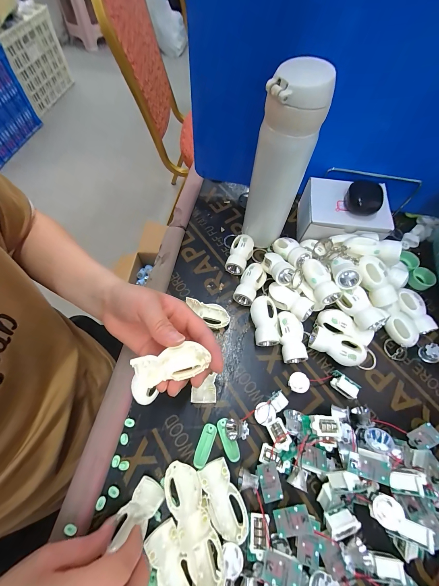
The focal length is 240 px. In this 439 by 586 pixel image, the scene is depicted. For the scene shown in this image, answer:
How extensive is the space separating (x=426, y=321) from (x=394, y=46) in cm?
29.9

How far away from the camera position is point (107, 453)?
25.8 centimetres

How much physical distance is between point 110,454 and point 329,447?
0.23 meters

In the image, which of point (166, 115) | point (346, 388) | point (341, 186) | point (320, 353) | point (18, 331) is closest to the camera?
point (18, 331)

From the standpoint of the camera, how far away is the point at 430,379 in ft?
1.00

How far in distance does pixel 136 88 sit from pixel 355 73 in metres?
0.76

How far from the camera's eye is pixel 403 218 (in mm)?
433

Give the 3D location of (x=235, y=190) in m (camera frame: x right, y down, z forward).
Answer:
(0.030, -0.199, 0.464)

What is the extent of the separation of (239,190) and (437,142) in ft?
0.95

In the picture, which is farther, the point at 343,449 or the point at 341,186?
the point at 341,186

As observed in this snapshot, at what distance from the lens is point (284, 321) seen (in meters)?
0.31

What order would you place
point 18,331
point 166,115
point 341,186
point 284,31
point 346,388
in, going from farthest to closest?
1. point 166,115
2. point 341,186
3. point 346,388
4. point 18,331
5. point 284,31

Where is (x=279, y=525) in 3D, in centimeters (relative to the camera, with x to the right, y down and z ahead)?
(5.6, 21.7, 22.2)

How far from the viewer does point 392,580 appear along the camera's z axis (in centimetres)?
21.0

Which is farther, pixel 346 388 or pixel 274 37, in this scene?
pixel 346 388

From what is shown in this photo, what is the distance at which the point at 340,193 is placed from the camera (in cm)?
36.4

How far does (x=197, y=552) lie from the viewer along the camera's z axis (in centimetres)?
21.8

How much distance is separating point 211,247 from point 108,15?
70.8 centimetres

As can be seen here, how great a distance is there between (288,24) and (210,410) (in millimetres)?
339

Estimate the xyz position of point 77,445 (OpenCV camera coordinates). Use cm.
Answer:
(-19.3, 20.7, 32.2)

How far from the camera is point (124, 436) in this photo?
26.6 centimetres

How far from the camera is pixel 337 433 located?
9.17 inches

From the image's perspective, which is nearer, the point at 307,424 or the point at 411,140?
the point at 307,424
